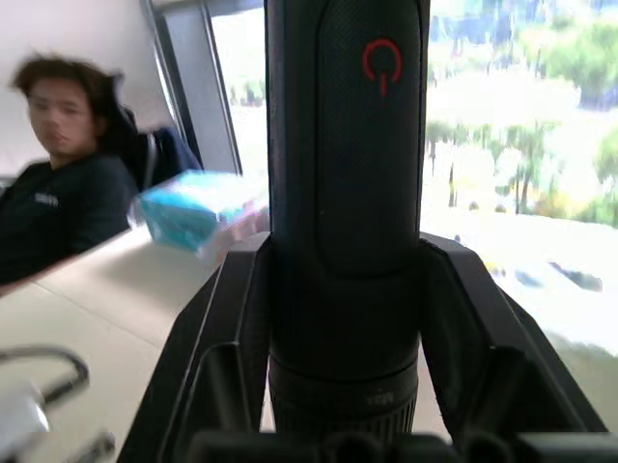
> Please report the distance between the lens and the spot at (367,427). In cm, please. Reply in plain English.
Its depth is about 8.4 cm.
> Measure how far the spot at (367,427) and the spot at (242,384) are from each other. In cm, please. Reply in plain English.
Just about 3.9 cm.
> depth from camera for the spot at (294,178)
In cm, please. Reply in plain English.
Depth: 7.8 cm.
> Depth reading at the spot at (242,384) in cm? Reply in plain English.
The camera is 6.1 cm from the spot at (242,384).
